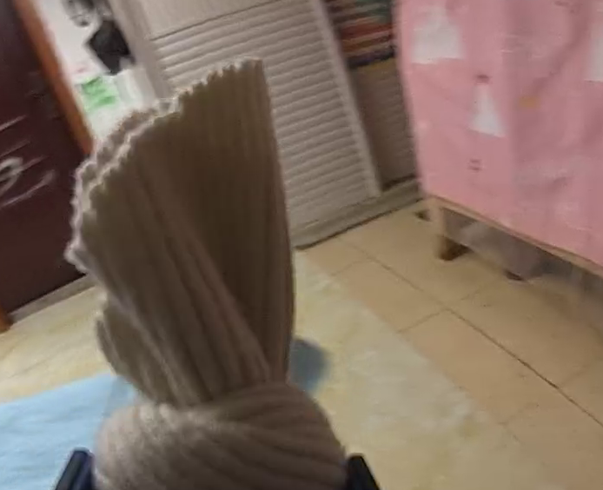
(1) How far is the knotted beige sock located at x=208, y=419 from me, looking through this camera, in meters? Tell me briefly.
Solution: The camera is 0.094 meters from the knotted beige sock located at x=208, y=419.
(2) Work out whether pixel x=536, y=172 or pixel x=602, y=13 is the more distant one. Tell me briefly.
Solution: Pixel x=536, y=172 is further away.
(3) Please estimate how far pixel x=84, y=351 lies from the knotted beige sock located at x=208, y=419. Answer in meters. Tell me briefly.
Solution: Best guess: 2.126 meters.
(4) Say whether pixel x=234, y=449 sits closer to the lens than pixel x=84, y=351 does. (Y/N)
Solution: Y
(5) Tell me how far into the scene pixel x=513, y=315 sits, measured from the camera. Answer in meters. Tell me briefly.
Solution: Pixel x=513, y=315 sits about 1.492 meters away.
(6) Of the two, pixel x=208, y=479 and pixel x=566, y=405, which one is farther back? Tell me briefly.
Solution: Pixel x=566, y=405, I'd say.
